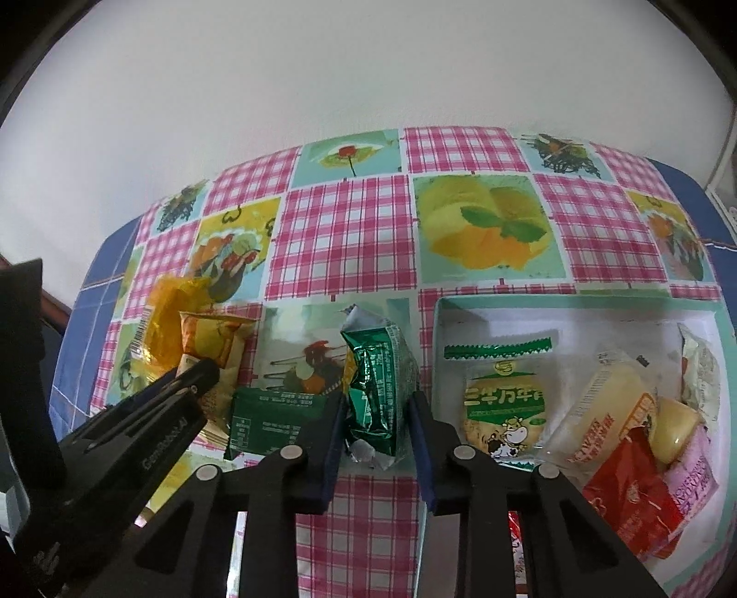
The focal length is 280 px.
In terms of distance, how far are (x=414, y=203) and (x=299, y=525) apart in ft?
0.848

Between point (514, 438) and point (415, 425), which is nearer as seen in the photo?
point (415, 425)

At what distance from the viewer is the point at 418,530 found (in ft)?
0.440

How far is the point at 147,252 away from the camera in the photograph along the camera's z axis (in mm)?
295

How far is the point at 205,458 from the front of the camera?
0.175 metres

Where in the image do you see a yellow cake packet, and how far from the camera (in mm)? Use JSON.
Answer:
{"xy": [604, 405], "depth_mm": 99}

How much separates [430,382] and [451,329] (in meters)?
0.035

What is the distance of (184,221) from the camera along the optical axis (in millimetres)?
288

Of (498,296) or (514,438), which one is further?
(498,296)

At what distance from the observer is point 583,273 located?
172mm

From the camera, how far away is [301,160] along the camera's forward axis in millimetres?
274

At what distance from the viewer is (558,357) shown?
149 mm

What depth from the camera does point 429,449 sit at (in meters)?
0.079

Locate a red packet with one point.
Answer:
(631,506)

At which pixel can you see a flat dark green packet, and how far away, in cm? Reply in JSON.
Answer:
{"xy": [272, 419], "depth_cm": 15.4}

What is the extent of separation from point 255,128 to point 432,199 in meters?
0.238

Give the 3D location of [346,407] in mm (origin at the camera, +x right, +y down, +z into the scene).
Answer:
(-11, 32, 106)

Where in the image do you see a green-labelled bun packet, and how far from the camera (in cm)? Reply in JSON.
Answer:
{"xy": [502, 405], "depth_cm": 13.3}

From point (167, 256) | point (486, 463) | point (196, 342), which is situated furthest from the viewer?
point (167, 256)

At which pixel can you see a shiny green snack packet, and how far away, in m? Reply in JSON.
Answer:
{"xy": [378, 382], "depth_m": 0.106}

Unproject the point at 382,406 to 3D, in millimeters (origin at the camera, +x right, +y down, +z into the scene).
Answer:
(3, 31, 104)

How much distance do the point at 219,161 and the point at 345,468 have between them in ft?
1.282
